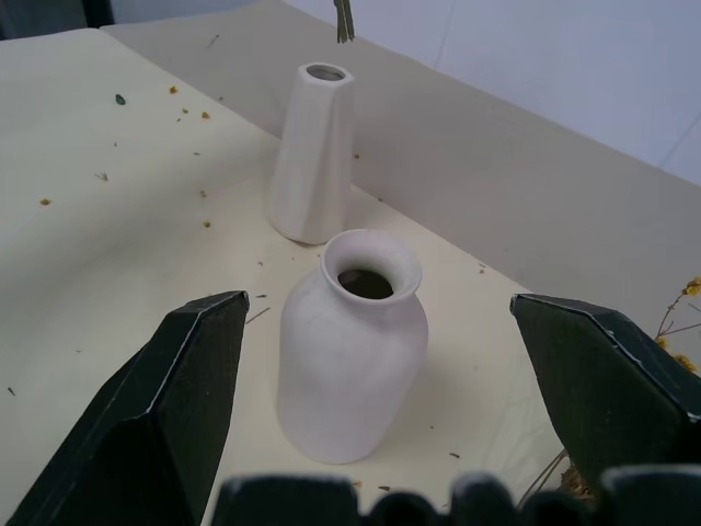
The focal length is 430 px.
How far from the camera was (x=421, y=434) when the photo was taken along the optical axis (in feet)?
0.94

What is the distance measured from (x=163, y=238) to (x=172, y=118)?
21.0 centimetres

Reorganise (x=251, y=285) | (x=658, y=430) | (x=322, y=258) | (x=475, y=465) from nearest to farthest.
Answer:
(x=658, y=430)
(x=322, y=258)
(x=475, y=465)
(x=251, y=285)

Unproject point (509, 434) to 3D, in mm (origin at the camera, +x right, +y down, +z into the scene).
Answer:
(113, 121, 299)

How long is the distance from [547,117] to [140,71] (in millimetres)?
608

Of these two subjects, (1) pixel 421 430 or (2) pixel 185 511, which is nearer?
(2) pixel 185 511

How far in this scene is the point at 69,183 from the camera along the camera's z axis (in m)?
0.40

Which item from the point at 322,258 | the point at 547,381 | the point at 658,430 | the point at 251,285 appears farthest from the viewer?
the point at 251,285

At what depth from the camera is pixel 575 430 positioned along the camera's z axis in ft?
0.26

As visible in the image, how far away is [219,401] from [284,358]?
0.14 m

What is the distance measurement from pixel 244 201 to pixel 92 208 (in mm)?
134

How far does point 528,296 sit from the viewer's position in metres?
0.10

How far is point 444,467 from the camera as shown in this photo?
10.76 inches

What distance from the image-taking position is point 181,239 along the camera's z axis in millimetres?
376

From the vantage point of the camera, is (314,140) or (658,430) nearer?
(658,430)

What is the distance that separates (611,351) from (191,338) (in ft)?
0.22

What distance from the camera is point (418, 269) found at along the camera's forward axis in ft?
0.66

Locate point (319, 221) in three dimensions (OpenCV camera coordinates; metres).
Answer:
(-0.023, -0.033, 0.378)

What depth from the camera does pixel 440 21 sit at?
2.360 feet

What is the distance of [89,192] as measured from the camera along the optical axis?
0.40 meters

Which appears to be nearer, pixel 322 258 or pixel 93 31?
pixel 322 258

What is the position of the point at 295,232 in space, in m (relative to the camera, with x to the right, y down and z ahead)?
(-0.044, -0.024, 0.383)

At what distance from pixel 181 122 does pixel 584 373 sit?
52.9 cm
